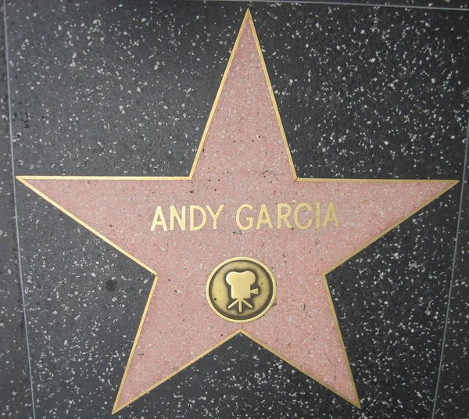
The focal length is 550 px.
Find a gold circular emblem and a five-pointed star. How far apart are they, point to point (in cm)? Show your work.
Gold circular emblem: pixel (241, 289), depth ≈ 115.8 cm
Five-pointed star: pixel (195, 255), depth ≈ 114.8 cm
Difference across the image ≈ 12.2 cm
Depth difference = 115.8 − 114.8 = 1.0 cm
Total distance = √(difference across the image² + depth difference²) = √(12.2² + 1.0²) = 12.2 cm
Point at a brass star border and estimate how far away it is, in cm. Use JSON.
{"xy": [188, 177], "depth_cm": 113.1}
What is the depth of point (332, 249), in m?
1.165
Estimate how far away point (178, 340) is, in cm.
116.2
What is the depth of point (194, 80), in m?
1.113
